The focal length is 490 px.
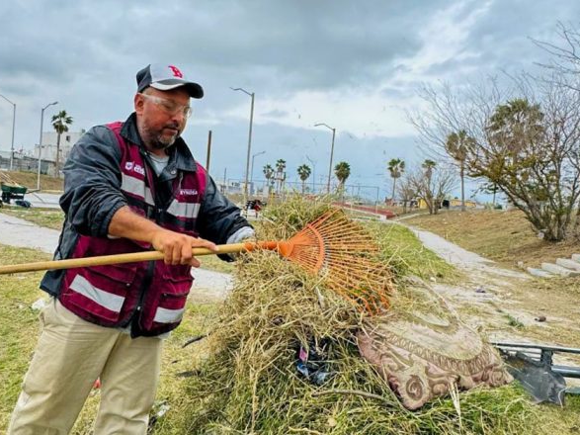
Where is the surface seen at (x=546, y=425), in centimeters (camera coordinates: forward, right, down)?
(332, 172, 139)

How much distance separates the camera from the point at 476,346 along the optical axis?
2225 millimetres

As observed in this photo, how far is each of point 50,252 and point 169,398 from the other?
6698 millimetres

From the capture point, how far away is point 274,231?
251 cm

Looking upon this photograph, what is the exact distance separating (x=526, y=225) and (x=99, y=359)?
22.6 m

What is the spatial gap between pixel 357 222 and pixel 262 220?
51 centimetres

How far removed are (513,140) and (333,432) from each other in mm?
15653

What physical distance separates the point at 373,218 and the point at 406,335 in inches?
37.8

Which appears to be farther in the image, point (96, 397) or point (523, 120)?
point (523, 120)

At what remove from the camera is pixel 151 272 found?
2.03 metres

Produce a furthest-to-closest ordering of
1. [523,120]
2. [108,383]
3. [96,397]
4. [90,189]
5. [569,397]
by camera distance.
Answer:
[523,120]
[569,397]
[96,397]
[108,383]
[90,189]

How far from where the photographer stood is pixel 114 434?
2144 mm

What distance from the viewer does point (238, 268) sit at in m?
2.36

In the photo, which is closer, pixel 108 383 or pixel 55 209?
pixel 108 383

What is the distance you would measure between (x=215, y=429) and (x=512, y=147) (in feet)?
50.9

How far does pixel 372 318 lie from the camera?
2.09 meters

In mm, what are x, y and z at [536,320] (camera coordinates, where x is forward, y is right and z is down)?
(6973, 3455, 1453)

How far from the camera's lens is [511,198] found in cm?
1659

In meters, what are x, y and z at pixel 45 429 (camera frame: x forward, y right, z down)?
(2.01, -1.02, 0.89)

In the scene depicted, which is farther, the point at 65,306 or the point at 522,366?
the point at 522,366

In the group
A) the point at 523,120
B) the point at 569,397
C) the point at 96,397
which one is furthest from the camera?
the point at 523,120

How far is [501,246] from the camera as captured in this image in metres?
18.2

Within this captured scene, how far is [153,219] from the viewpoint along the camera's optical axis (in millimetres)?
2128
